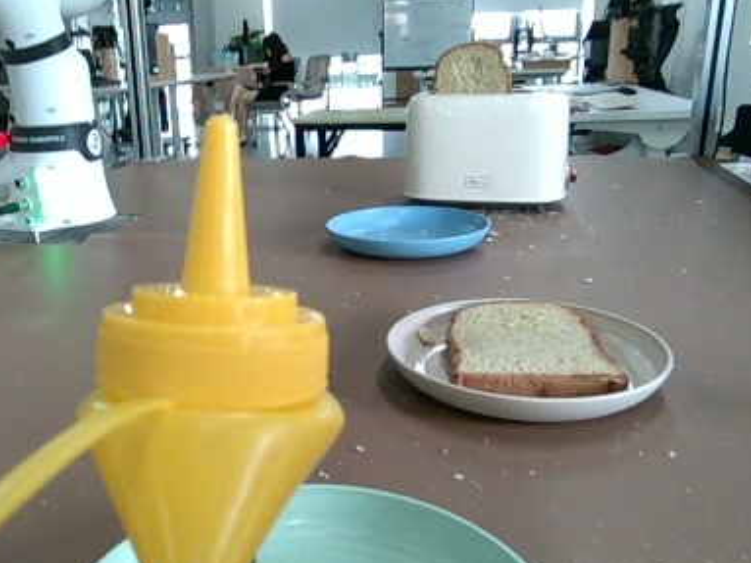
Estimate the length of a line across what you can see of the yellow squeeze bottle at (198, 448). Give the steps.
True size ≈ 4.0 cm
Edges: (100, 473), (342, 414)
Size in the image = sqrt((342 - 100)^2 + (473 - 414)^2) = 249 px
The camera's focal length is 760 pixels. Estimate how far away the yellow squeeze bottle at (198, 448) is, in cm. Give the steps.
Distance = focal length * true size / size in the image = 760 * 4.0 / 249 = 12.2 cm
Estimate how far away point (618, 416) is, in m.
0.497
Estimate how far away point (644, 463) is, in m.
0.441
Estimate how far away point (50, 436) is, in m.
0.506
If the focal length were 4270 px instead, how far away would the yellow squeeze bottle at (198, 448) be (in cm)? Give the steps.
Distance = focal length * true size / size in the image = 4270 * 4.0 / 249 = 68.6 cm
